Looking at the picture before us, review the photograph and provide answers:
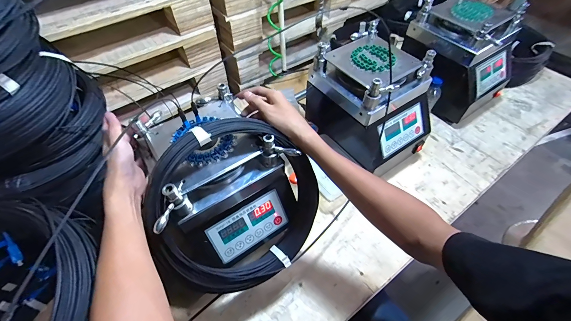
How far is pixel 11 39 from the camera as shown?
1.424 feet

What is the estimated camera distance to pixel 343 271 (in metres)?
0.606

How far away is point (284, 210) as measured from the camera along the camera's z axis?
54.5 centimetres

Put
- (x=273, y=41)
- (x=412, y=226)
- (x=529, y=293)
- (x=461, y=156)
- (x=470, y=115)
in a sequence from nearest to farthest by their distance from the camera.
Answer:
(x=529, y=293) → (x=412, y=226) → (x=461, y=156) → (x=470, y=115) → (x=273, y=41)

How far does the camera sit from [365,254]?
2.060ft

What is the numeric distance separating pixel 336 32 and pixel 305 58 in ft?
0.603

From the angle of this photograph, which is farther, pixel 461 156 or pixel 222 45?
pixel 222 45

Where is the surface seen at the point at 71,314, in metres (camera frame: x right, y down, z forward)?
(-0.236, 0.169, 0.290)

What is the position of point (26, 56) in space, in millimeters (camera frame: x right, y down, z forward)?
(-454, -182, 460)

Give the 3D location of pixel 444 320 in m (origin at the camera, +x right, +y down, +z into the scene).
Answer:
(0.524, 0.528, 0.868)

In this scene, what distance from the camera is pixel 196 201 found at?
448 mm

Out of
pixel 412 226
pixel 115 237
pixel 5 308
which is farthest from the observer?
pixel 5 308

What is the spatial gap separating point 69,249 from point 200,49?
747mm

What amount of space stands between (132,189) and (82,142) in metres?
0.247

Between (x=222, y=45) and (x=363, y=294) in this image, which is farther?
(x=222, y=45)

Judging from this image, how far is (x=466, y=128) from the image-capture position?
0.876 metres

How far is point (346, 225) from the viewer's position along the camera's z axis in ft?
2.219

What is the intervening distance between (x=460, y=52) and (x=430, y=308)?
0.903 meters

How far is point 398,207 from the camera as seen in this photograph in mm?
404

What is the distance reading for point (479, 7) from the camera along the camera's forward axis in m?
0.743

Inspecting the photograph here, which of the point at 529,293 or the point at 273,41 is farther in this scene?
the point at 273,41

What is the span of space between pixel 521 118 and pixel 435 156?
38.4 cm

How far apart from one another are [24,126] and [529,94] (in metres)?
1.461
